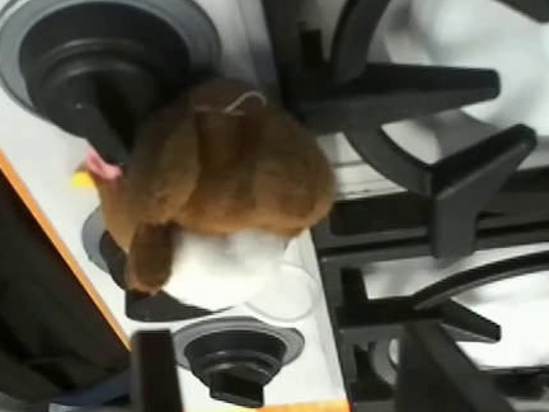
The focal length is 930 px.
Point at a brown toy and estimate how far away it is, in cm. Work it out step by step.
Location: (230, 172)
Endpoints: (178, 99), (231, 233)
Apparent span = sqrt((231 - 178)^2 + (233 - 99)^2) = 144 px
Physical span: about 3.1 cm
Depth = focal length * physical span / apparent span = 930 * 3.1 / 144 = 20.0 cm
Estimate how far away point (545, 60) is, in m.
0.210
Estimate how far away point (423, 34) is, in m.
0.205
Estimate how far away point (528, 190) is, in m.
0.246
